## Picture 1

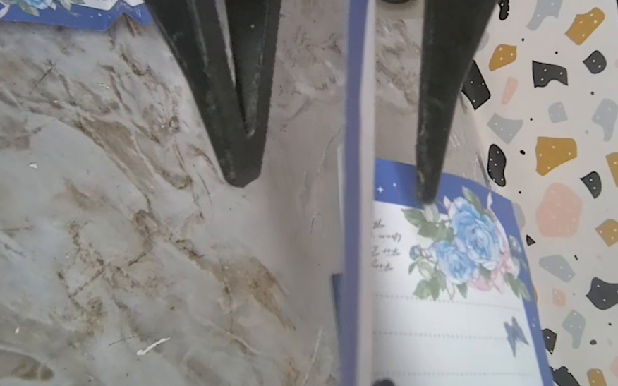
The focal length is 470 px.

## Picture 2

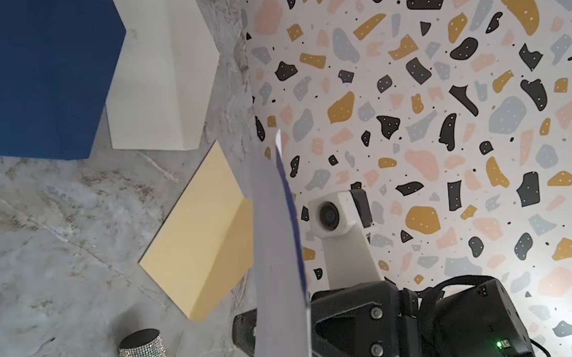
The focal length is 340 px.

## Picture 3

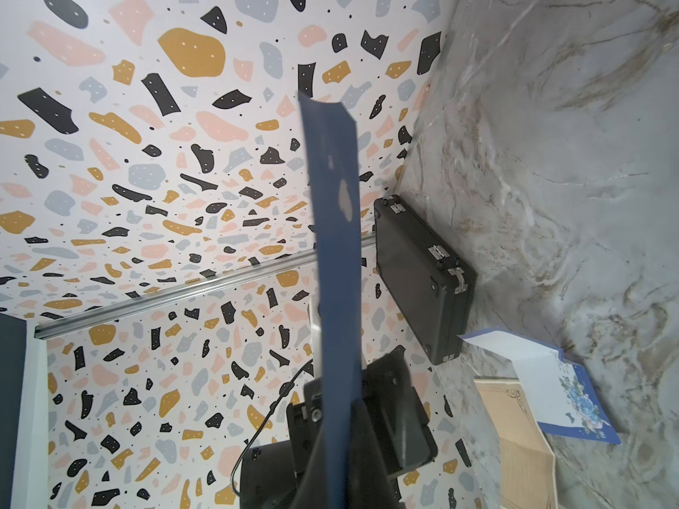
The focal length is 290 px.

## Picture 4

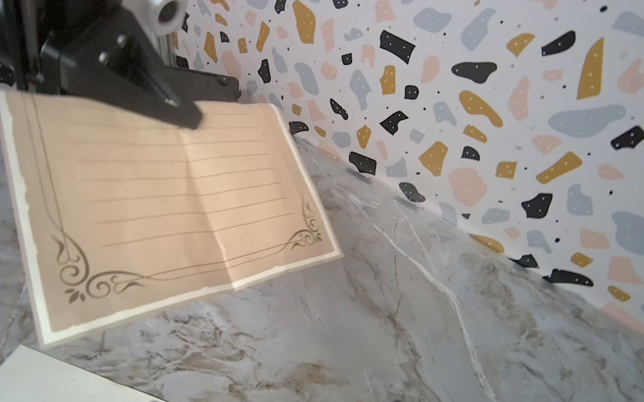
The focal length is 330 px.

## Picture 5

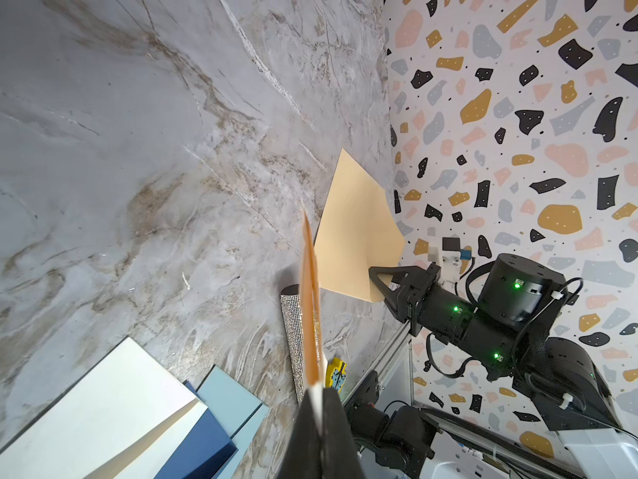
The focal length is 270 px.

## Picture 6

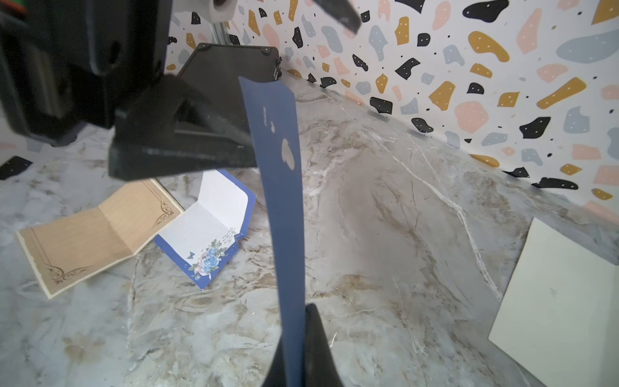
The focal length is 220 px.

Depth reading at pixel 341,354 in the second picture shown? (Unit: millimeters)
around 176 mm

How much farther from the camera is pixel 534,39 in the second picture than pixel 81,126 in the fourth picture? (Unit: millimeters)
368 mm

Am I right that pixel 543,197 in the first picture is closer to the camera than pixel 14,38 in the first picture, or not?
nope

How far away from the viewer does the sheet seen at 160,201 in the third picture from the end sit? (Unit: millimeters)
around 181 mm

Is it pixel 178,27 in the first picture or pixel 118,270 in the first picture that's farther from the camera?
pixel 118,270 in the first picture

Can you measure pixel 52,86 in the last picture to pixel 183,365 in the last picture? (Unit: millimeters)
around 313 mm

